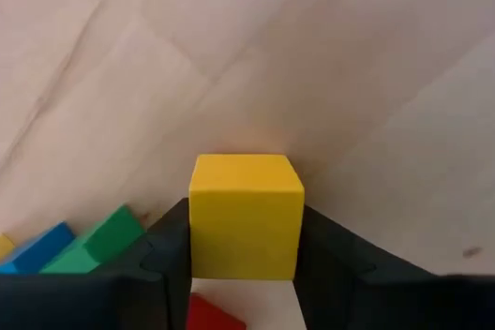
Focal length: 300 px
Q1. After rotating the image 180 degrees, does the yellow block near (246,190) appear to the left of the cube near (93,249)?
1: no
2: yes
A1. 2

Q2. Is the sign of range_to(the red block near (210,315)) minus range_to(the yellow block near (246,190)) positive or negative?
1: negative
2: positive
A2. 2

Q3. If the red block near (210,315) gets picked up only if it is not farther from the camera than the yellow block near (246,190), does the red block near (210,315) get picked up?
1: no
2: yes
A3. 1

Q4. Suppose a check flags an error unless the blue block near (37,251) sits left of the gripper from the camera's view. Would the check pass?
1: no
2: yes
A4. 2

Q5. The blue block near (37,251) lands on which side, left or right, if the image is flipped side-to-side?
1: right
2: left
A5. 1

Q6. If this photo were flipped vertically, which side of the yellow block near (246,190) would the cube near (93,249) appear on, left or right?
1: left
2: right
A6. 1

